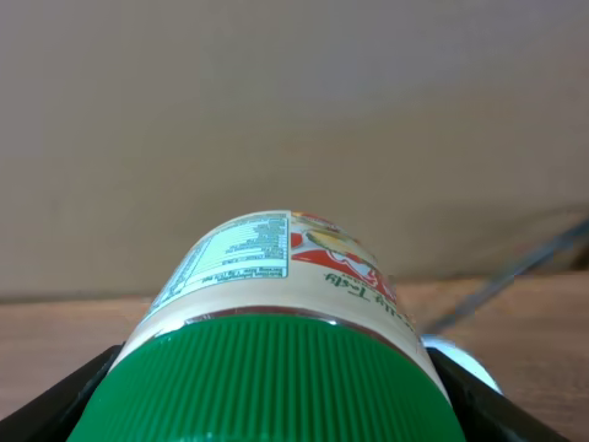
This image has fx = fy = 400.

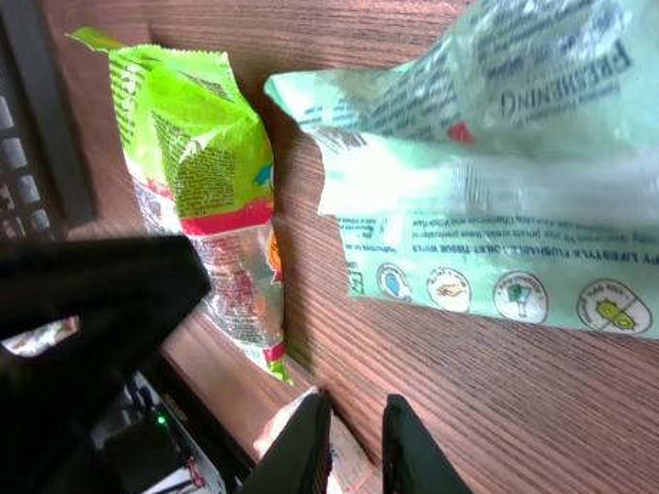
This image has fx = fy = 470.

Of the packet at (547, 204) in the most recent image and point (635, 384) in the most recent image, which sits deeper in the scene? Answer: Point (635, 384) in the most recent image.
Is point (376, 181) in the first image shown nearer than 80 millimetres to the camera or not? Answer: No.
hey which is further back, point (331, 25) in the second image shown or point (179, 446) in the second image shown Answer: Point (179, 446) in the second image shown.
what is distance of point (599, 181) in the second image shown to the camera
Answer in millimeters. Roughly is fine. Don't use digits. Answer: Seventy-eight millimetres.
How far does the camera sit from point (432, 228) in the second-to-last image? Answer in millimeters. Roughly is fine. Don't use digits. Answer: Two hundred twenty millimetres.
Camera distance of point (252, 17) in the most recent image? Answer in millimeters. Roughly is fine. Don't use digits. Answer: One hundred eighty millimetres.
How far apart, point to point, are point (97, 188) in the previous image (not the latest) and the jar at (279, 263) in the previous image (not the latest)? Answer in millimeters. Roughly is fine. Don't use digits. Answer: Two hundred five millimetres.
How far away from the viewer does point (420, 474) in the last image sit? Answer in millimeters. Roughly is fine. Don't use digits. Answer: Sixty-one millimetres.
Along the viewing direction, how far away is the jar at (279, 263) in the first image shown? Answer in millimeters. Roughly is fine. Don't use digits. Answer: Seventy-eight millimetres.
